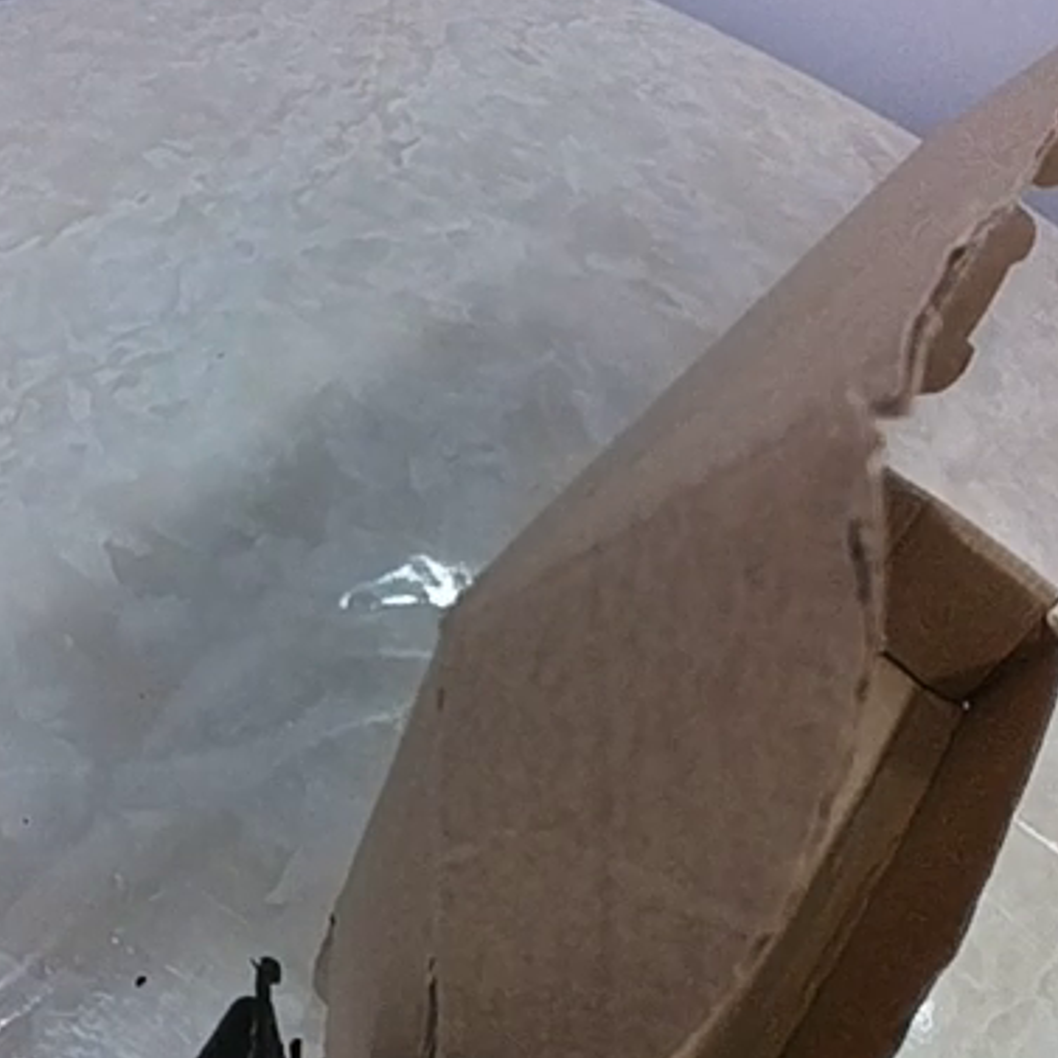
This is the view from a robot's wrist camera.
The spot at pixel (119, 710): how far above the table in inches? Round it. approx. 0 inches
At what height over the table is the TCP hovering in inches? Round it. approx. 4 inches
